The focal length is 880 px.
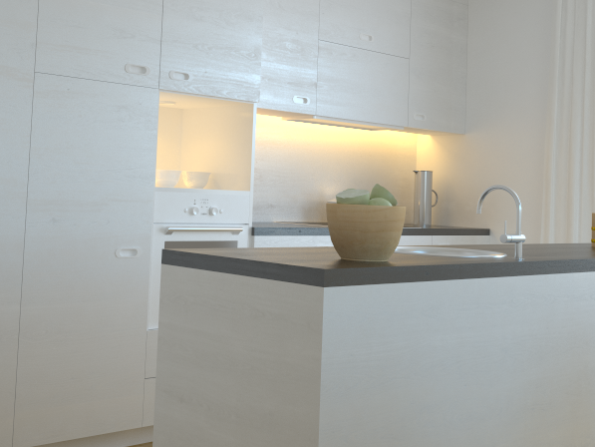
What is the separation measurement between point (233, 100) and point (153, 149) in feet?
1.74

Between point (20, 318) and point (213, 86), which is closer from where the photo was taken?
point (20, 318)

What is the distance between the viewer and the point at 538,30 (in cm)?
540

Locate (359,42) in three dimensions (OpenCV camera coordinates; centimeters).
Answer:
(36, -104, 501)

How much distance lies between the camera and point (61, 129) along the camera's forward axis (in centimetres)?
347

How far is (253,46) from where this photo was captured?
418cm

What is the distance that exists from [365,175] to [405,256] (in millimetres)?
3219

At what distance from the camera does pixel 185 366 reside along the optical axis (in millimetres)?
2304

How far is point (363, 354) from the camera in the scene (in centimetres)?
207

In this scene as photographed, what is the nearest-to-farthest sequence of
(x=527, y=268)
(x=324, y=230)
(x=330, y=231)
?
(x=330, y=231) < (x=527, y=268) < (x=324, y=230)

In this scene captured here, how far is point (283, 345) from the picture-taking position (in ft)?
6.72

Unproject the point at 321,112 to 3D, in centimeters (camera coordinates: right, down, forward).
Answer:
(13, -61, 481)

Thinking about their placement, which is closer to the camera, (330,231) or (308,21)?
(330,231)

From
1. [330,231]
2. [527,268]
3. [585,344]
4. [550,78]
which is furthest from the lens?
[550,78]

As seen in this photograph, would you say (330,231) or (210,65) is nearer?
(330,231)

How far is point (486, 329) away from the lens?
7.93 ft

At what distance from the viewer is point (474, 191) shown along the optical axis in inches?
226

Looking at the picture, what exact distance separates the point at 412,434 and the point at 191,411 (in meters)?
0.55

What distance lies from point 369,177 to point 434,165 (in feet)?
1.70

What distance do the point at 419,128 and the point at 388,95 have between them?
1.14 feet

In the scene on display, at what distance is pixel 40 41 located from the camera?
3.38m

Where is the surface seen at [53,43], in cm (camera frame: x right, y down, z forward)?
(-97, -71, 342)

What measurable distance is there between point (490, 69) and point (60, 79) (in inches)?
123
